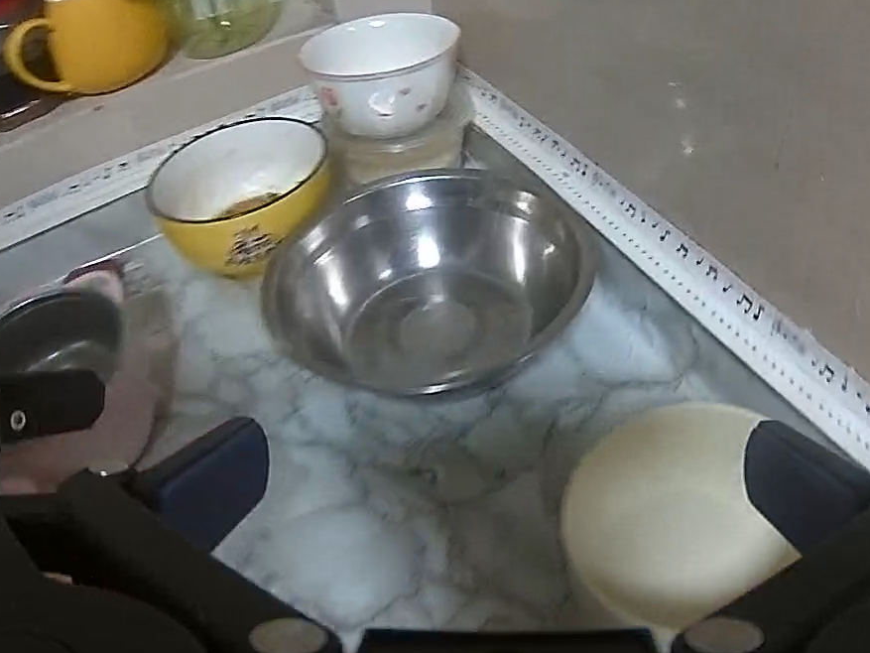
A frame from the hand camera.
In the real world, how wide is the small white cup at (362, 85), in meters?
0.094 meters

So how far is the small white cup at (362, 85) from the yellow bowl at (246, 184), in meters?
0.150 meters

